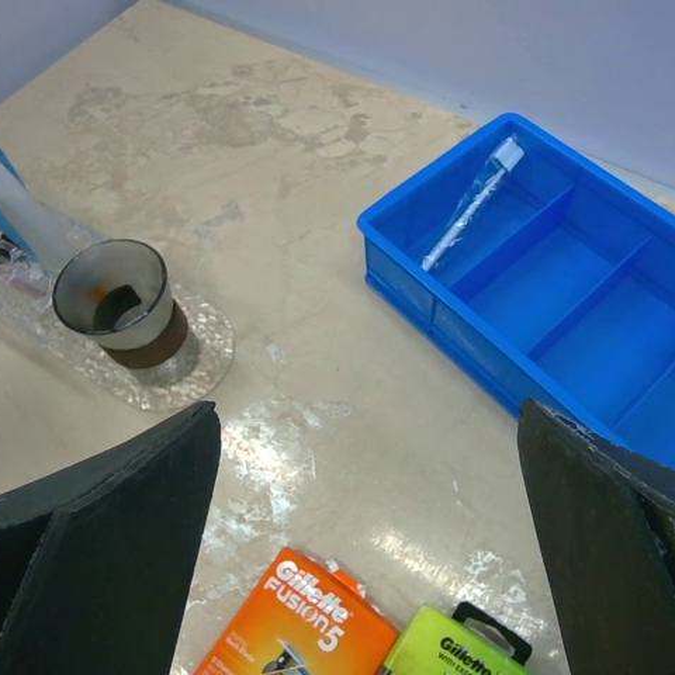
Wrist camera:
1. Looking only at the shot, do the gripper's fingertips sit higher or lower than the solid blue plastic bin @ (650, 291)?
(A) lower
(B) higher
A
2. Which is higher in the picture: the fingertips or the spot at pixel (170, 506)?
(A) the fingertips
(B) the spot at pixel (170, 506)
A
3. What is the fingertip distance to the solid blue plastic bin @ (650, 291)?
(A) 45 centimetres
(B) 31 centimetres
A
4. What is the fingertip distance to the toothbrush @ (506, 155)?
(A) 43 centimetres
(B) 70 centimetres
A
